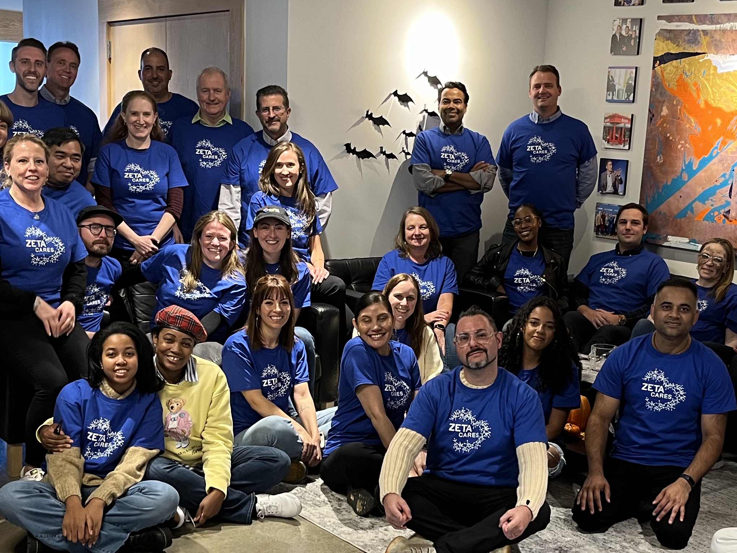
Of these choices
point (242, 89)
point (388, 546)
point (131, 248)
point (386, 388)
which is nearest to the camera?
point (388, 546)

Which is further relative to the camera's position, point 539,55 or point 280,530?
point 539,55

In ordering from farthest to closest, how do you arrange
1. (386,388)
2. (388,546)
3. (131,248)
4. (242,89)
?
1. (242,89)
2. (131,248)
3. (386,388)
4. (388,546)

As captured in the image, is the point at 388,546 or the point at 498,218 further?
the point at 498,218

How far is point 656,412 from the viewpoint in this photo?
14.7 ft

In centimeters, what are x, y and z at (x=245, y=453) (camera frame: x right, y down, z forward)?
(-50, 72, 446)

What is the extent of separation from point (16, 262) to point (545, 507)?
235cm

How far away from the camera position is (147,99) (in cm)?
579

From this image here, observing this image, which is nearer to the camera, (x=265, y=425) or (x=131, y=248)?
(x=265, y=425)

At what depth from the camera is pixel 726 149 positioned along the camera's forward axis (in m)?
6.63

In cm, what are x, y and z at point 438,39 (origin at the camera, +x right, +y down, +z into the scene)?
(46, -154, 729)

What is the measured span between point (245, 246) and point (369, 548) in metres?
2.28

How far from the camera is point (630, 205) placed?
664 centimetres

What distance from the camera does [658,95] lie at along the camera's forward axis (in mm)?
6992

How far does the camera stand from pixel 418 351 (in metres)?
5.19

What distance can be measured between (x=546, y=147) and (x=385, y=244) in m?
1.22

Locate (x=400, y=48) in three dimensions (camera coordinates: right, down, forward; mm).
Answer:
(204, -1451, 7110)

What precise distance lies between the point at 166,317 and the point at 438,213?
112 inches

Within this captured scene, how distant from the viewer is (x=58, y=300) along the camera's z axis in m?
4.75

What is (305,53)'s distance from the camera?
6.67m

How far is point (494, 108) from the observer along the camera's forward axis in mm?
7659

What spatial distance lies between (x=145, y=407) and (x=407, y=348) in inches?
49.8

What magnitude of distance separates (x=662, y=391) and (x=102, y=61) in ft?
17.9
